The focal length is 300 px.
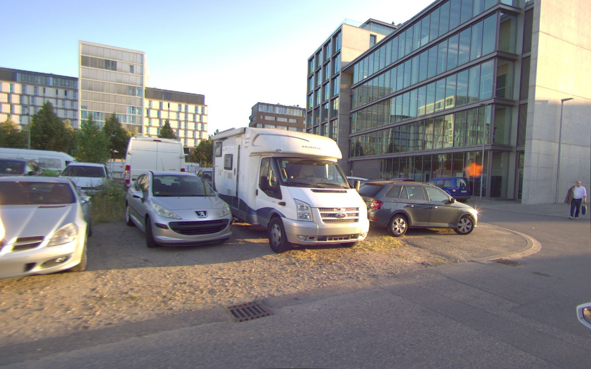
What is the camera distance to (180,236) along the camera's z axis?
5775 mm

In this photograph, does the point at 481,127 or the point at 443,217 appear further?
the point at 481,127

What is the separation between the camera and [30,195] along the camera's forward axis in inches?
228

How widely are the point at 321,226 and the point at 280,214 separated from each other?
0.87 m

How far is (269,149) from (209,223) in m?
1.93

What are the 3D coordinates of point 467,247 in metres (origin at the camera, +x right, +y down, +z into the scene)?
(4.05, 1.38, 7.23)

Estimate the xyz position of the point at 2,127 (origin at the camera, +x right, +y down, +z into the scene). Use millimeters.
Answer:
(-59386, -11542, 60949)

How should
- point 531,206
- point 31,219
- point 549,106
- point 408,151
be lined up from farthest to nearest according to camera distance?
point 408,151
point 549,106
point 531,206
point 31,219

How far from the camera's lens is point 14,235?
3.78m

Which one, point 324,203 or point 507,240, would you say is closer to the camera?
point 324,203

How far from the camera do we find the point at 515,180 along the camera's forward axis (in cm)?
2081

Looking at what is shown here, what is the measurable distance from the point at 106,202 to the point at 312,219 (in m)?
7.52

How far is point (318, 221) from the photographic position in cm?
558

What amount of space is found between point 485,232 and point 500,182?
19.0m

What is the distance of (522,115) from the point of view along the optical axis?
23.6 meters

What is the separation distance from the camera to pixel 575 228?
10.8 m

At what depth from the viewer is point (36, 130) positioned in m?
52.6

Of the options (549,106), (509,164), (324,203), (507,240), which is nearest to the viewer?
(324,203)

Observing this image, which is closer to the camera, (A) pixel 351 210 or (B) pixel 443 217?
(A) pixel 351 210

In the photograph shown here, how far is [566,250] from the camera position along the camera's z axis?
7213 millimetres

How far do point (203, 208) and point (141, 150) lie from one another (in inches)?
246

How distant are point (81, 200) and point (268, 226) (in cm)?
344

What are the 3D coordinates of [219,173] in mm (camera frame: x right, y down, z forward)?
(-2477, -411, 9518)
